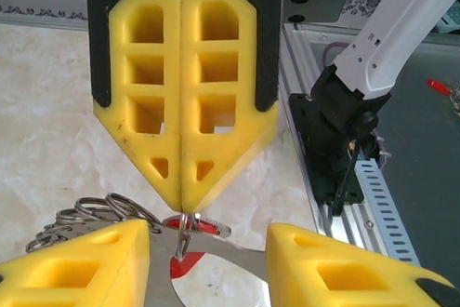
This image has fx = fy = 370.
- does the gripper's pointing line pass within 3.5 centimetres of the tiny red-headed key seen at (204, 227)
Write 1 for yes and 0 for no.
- 1
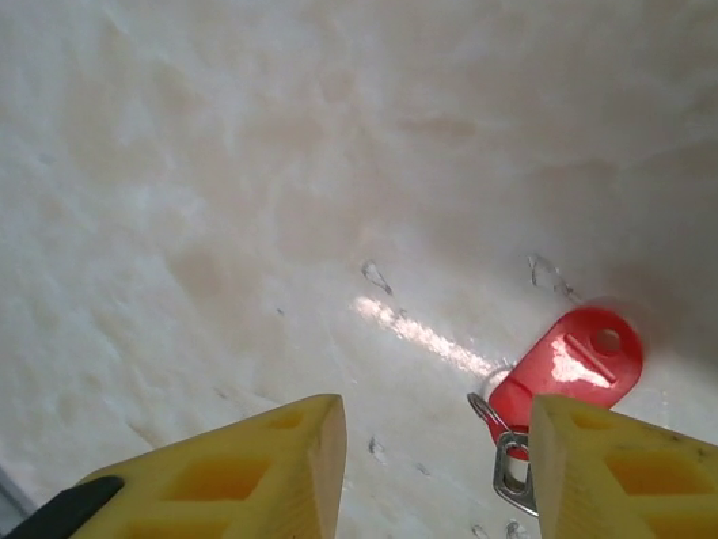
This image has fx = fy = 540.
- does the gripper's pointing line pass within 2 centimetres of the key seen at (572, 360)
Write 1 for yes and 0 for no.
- 0
